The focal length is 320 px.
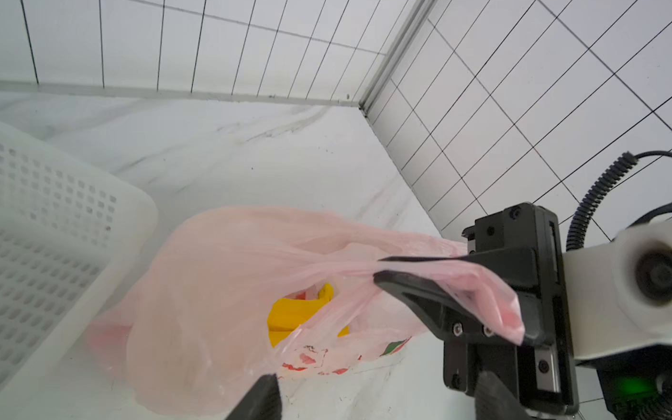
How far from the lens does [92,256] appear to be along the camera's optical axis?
0.406 meters

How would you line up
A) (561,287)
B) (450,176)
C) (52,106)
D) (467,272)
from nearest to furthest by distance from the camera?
(467,272), (561,287), (52,106), (450,176)

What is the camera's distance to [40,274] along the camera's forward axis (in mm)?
375

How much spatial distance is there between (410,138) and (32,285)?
2.399ft

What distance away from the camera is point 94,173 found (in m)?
0.357

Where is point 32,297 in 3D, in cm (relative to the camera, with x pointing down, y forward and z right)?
(8.4, 36.2, -30.8)

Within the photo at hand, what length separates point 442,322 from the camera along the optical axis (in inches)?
6.89

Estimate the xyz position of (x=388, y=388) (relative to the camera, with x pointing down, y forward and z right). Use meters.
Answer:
(0.252, 0.482, 0.081)

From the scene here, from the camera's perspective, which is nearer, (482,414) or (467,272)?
(482,414)

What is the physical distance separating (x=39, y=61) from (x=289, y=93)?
1.378 ft

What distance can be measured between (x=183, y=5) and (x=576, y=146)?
71.1 cm

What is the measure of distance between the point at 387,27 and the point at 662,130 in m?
0.568

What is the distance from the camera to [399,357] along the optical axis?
20.36 inches

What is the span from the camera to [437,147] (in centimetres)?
77.1

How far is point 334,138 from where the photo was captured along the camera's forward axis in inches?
29.34

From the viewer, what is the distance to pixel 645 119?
471mm

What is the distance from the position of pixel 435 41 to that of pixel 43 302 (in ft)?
2.617

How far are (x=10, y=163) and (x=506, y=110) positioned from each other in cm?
75.4

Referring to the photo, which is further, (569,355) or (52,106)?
(52,106)

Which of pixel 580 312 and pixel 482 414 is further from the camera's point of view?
pixel 580 312

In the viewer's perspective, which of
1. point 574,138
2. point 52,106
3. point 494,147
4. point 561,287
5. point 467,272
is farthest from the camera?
point 494,147

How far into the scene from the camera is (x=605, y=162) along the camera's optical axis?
0.523 metres

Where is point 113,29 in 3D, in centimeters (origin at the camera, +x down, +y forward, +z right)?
(-25.7, 51.8, -33.4)
